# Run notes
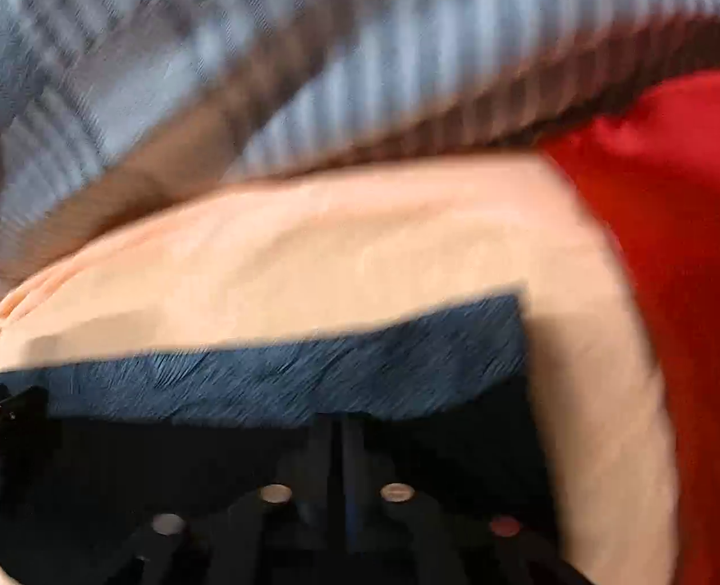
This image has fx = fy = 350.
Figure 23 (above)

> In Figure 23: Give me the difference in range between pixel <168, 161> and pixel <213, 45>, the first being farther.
0.053 m
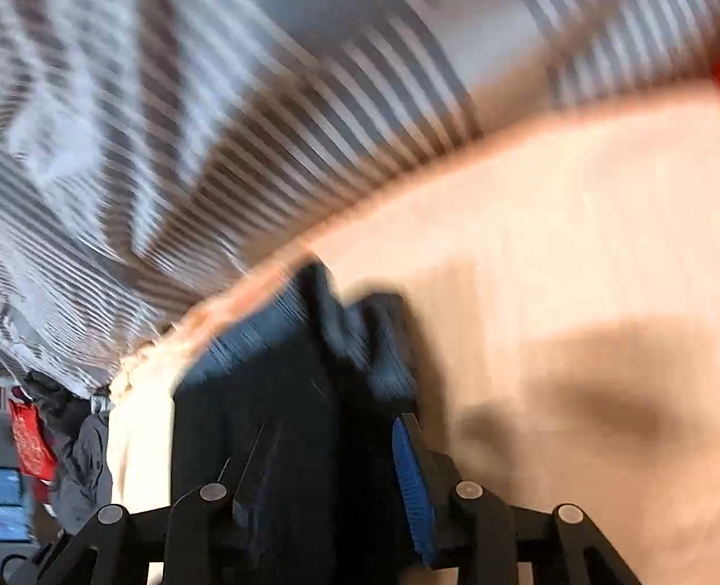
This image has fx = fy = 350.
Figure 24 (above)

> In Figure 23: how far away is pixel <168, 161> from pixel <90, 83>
0.066 m
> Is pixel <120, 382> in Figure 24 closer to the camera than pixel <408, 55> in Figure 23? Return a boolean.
false
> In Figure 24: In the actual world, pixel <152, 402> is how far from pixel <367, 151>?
0.479 m
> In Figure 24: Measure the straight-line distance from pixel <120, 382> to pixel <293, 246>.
0.527 m
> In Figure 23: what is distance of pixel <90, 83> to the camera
0.102 m
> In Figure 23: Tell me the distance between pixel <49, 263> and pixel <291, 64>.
0.241 m
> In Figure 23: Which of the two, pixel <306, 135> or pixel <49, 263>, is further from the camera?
pixel <49, 263>
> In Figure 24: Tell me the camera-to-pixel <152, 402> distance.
0.460 m
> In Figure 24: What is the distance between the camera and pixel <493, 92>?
0.169 m
